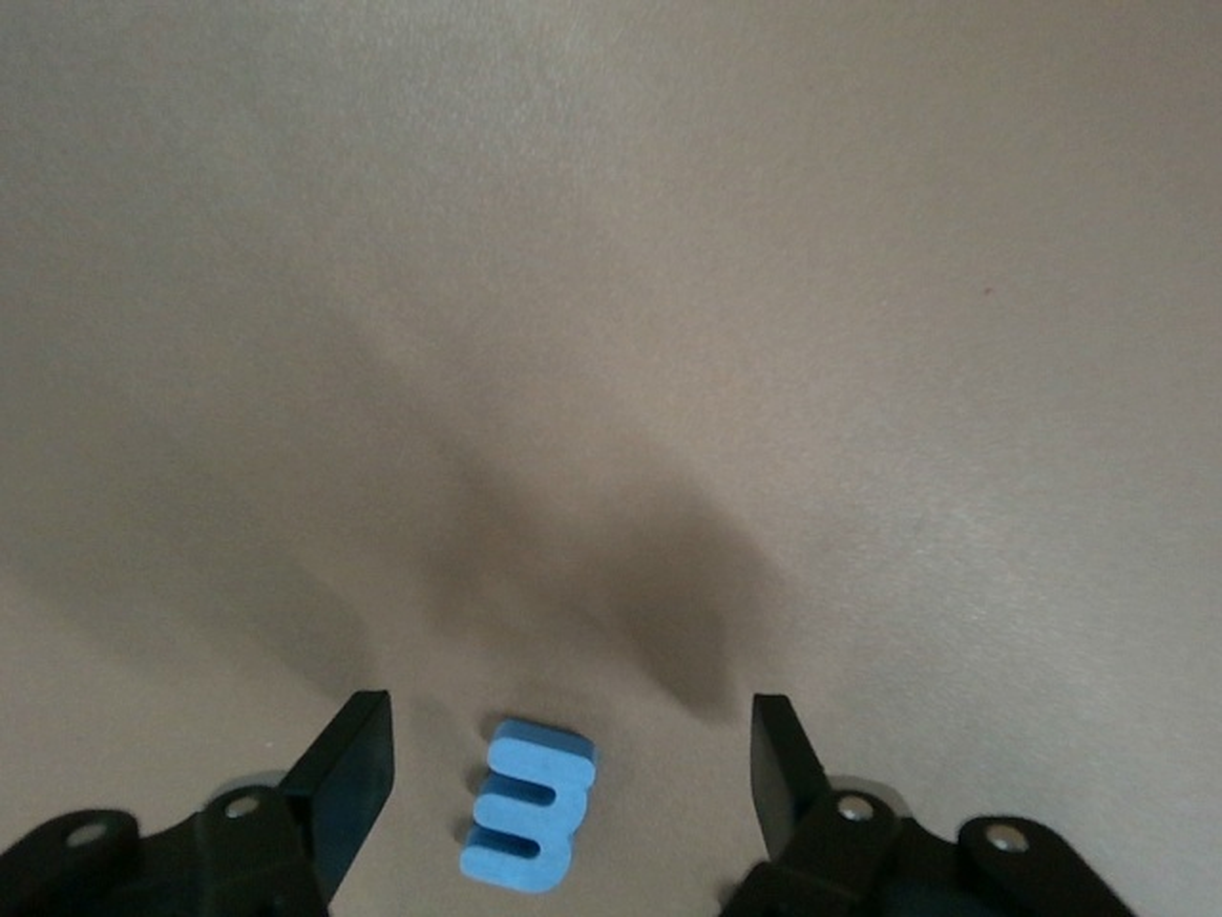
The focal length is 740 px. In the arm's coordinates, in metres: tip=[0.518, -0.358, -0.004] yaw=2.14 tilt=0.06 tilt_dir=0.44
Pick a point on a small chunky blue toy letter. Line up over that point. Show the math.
Small chunky blue toy letter: at (537, 788)
Where the gripper would land: (570, 746)
Offset right in the image ≈ -0.009 m
Offset up in the image ≈ -0.012 m
Image right, in the arm's axes = (cos(yaw), sin(yaw)) = (cos(2.14), sin(2.14)) = (-0.539, 0.842)
Image up, in the arm's axes = (-sin(yaw), cos(yaw)) = (-0.842, -0.539)
Move = offset right · image right + offset up · image up = -0.009 · (-0.539, 0.842) + (-0.012) · (-0.842, -0.539) = (0.015, -0.001) m
Target = tip + move = (0.518, -0.358) + (0.015, -0.001) = (0.533, -0.359) m
Distance to move = √(0.015² + (-0.001)²) = 0.015 m
Lined up before the move (within 0.02 m)? 0.015 < 0.02, so yes
